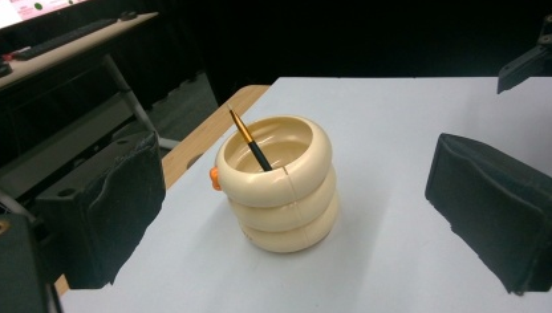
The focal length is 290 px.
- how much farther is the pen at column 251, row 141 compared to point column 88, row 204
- 0.205 m
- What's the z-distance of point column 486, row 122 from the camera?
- 0.347 m
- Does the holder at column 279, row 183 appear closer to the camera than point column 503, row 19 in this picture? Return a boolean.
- true
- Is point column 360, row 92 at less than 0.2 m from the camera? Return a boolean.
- false
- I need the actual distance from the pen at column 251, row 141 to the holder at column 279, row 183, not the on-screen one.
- 0.068 m
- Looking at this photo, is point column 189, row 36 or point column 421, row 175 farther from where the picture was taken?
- point column 189, row 36
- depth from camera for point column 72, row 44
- 1.148 m
